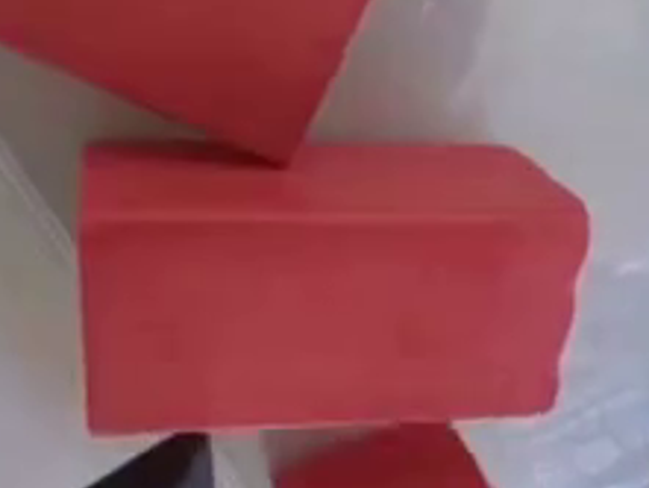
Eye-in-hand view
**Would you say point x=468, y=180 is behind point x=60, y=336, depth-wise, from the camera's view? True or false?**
False

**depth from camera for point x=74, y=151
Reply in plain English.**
I'd estimate 14.0 centimetres.

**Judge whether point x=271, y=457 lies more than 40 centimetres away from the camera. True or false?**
False

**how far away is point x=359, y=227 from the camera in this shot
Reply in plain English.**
10.8 centimetres.

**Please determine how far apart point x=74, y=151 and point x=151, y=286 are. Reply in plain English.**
approx 4.2 centimetres

